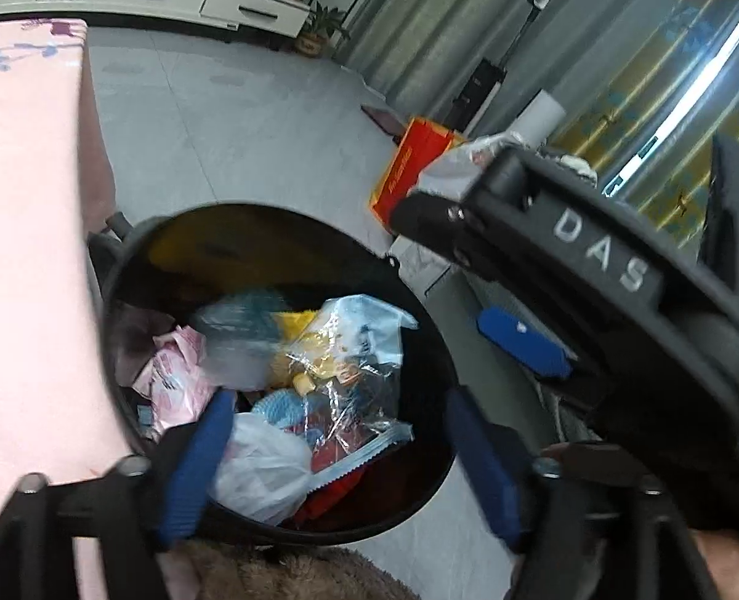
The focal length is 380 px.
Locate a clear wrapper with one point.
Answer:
(346,355)

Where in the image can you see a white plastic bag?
[261, 472]

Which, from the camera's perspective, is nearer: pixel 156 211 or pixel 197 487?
pixel 197 487

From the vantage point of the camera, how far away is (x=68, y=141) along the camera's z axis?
19.7 centimetres

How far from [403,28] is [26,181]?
8.455ft

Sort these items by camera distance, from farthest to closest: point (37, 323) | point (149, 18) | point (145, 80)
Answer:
1. point (149, 18)
2. point (145, 80)
3. point (37, 323)

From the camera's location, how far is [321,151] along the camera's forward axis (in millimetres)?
1247

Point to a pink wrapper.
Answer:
[174,373]

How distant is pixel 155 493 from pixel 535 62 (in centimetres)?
216.3

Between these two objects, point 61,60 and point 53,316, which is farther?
point 61,60

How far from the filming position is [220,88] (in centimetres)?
116.2

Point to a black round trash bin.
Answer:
(130, 250)

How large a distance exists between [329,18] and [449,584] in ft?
9.192

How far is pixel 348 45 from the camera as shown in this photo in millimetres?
2267

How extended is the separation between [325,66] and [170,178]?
71.20 inches

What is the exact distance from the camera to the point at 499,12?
1597mm

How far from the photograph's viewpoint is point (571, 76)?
1450mm

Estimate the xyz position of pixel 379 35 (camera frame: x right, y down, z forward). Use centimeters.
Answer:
(10.4, -182.3, 215.1)

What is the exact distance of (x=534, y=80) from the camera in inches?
62.49

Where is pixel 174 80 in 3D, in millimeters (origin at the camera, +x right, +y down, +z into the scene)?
(-666, -775, 1034)

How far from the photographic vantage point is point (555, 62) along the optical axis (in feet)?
4.840
